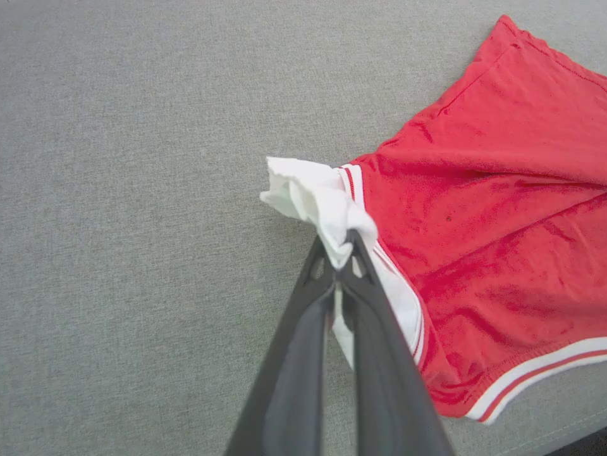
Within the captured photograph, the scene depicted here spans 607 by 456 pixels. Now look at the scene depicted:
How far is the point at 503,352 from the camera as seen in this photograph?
0.636ft

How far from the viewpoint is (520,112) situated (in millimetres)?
256

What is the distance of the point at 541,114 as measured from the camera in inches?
10.07

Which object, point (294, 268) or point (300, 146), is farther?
point (300, 146)

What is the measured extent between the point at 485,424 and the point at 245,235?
0.645 ft

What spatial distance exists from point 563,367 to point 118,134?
0.36 meters

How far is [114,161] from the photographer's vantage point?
0.23m

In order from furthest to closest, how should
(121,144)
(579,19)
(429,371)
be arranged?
(579,19)
(121,144)
(429,371)

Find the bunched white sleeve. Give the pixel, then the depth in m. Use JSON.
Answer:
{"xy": [314, 196], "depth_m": 0.100}

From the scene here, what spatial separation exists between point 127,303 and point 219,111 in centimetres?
15.2

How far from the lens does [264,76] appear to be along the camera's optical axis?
10.24 inches

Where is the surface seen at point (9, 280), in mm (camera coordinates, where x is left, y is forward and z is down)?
(184, 200, 33)

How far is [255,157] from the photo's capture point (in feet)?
0.76

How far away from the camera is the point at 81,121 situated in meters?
0.24

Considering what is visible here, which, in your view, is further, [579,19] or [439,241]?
[579,19]

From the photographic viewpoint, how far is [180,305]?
0.20 metres

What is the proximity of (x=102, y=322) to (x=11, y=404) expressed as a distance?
0.210ft

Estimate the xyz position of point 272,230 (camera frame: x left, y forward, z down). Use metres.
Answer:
(0.021, 0.213, 0.001)
